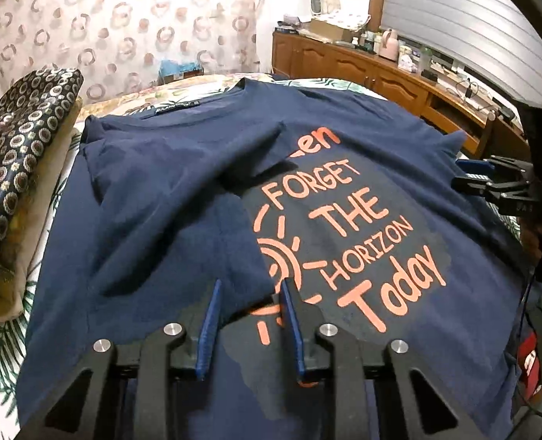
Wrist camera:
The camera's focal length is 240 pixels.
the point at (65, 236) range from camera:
127 mm
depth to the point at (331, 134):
229 mm
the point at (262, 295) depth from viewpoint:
121 mm
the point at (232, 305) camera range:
117 mm
